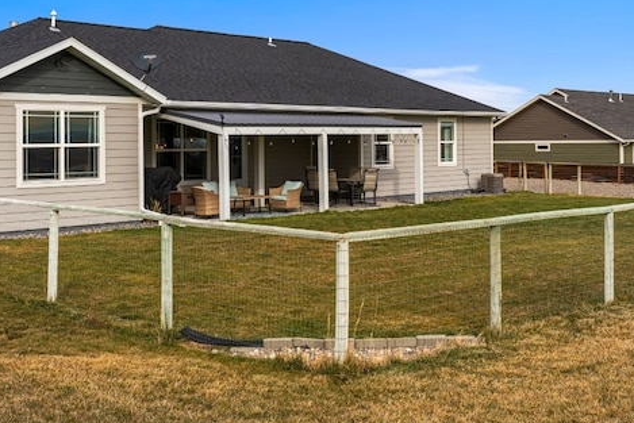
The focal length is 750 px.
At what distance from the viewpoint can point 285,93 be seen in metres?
20.7

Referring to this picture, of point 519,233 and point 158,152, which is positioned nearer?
point 519,233

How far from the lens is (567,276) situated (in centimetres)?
983

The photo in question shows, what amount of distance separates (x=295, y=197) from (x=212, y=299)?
32.9ft

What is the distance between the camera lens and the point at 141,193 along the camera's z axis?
1614 centimetres

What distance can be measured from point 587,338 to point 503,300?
1.93 metres

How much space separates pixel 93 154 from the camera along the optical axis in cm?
1540

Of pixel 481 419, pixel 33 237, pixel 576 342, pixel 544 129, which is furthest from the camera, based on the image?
pixel 544 129

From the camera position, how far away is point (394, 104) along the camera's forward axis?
2258cm

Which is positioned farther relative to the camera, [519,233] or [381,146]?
[381,146]

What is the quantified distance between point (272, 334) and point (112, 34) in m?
16.9

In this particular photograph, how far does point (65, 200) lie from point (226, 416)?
11.4 metres

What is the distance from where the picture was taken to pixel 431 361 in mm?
5812

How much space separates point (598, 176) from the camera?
3213 cm

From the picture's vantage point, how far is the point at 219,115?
1761cm

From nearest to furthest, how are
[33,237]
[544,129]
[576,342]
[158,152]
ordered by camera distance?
[576,342] → [33,237] → [158,152] → [544,129]

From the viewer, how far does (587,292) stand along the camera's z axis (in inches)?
342

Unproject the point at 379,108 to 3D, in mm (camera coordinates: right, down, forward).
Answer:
(1832, -3023, 21985)

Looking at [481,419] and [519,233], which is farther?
[519,233]

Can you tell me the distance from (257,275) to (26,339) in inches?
144

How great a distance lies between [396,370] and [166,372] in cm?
169

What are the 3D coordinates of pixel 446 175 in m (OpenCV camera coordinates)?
(4.17, -1.17, 23.92)

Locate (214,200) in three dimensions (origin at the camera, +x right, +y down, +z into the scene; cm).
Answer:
(-232, -25, 1722)
